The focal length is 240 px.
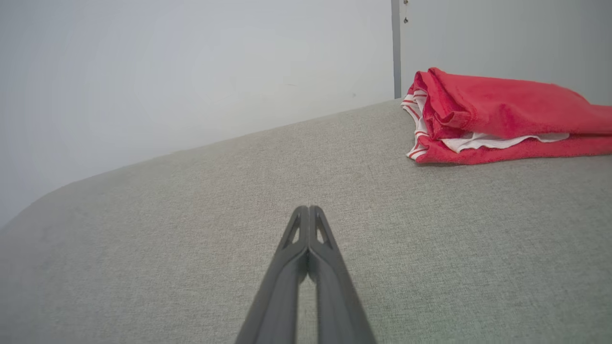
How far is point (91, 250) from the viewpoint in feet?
0.937

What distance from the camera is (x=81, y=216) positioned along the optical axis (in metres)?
0.361

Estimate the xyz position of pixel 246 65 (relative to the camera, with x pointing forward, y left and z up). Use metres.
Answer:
(0.560, 0.142, 0.296)

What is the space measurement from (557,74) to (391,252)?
0.854m

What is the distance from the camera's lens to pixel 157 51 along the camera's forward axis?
539 mm

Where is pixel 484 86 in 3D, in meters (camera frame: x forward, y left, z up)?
(0.267, -0.207, 0.120)

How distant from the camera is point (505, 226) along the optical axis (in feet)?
0.594

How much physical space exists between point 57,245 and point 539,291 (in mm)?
529

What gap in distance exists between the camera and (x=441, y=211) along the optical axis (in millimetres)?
204

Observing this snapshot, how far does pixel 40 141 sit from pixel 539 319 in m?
1.128

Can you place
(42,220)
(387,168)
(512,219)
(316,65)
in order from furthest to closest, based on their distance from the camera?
(316,65)
(42,220)
(387,168)
(512,219)

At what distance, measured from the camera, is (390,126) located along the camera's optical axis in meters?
0.327

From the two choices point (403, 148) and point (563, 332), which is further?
point (403, 148)

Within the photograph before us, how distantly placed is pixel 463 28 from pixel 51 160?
1.258 meters

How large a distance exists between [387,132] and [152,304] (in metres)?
0.324

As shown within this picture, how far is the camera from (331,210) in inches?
9.16

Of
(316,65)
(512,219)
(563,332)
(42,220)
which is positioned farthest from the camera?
(316,65)

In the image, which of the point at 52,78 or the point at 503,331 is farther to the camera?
the point at 52,78

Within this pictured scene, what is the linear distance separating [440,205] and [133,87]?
73.2cm

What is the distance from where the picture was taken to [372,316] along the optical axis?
161 millimetres

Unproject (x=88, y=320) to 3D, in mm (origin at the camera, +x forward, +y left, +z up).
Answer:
(214, 206, -125)

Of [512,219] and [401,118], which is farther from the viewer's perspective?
[401,118]

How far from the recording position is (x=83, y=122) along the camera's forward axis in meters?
0.648
